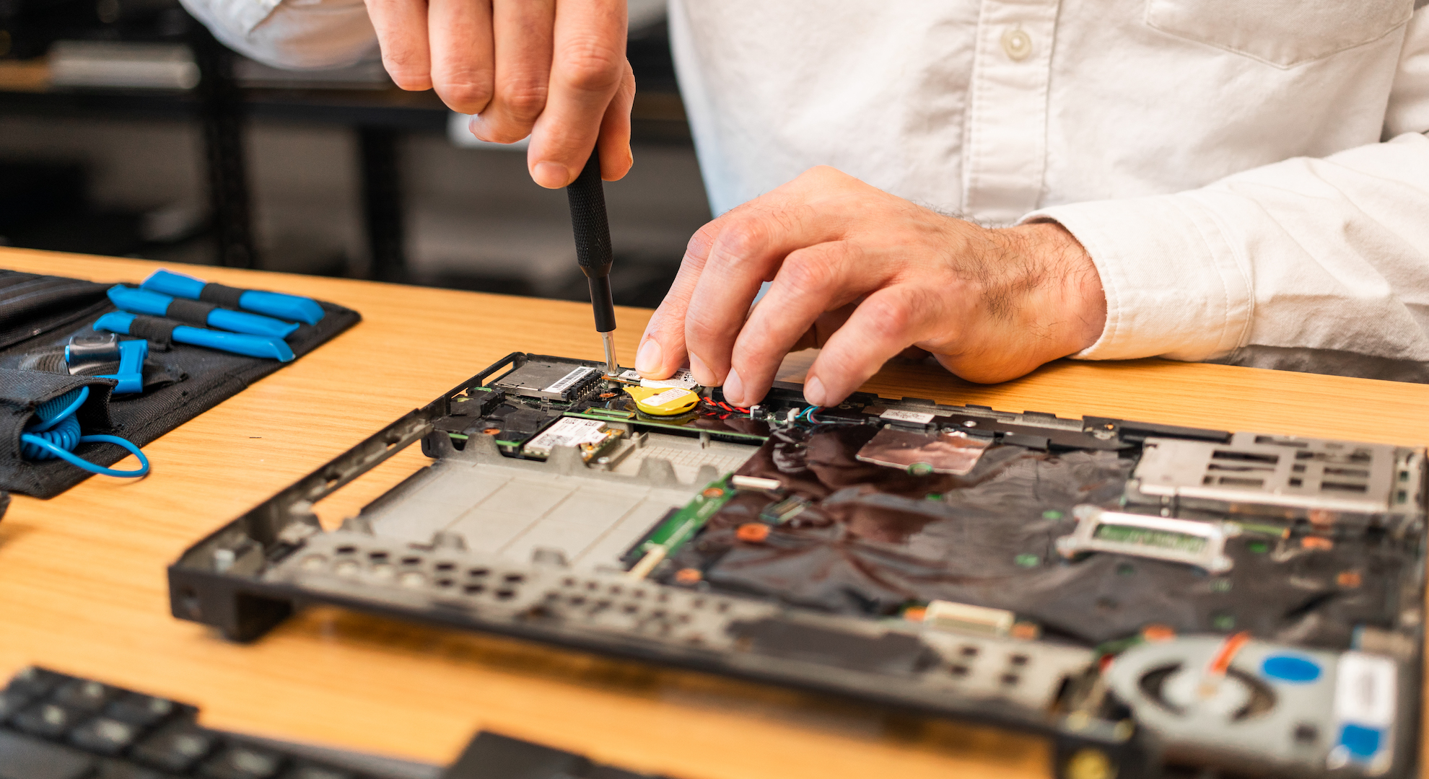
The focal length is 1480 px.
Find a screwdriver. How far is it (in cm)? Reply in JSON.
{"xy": [595, 252], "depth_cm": 52.9}
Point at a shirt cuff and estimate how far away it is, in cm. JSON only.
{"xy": [1162, 276], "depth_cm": 53.9}
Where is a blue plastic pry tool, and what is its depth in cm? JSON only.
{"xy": [208, 337], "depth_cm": 57.8}
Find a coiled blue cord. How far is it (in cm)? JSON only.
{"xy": [69, 436], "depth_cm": 48.5}
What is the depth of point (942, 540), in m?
0.40
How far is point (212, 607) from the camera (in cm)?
38.2
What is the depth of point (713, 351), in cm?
49.9
